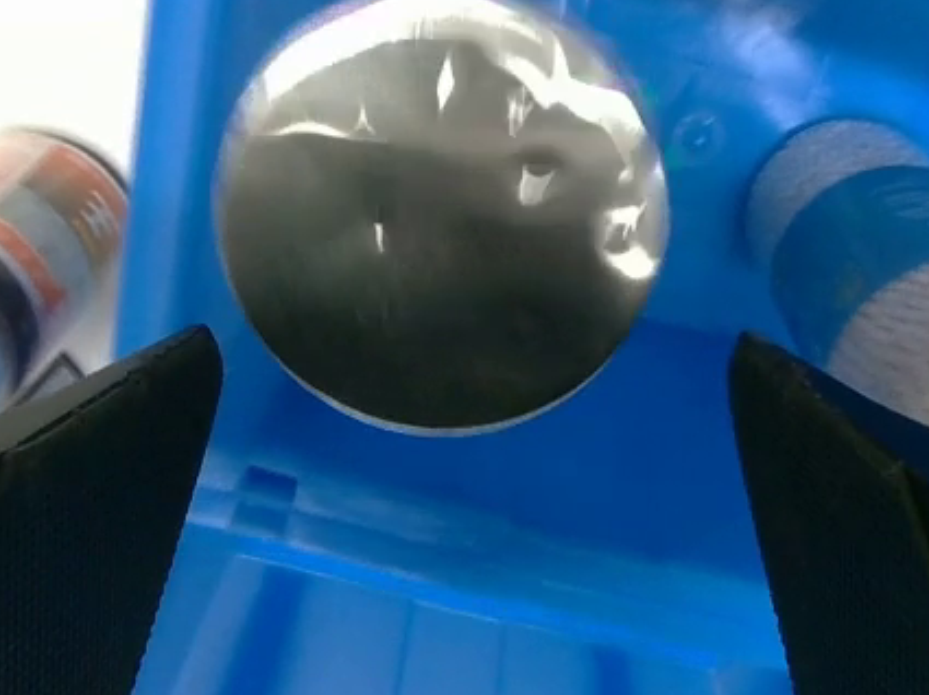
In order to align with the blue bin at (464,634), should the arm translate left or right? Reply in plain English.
Going by the photo, left.
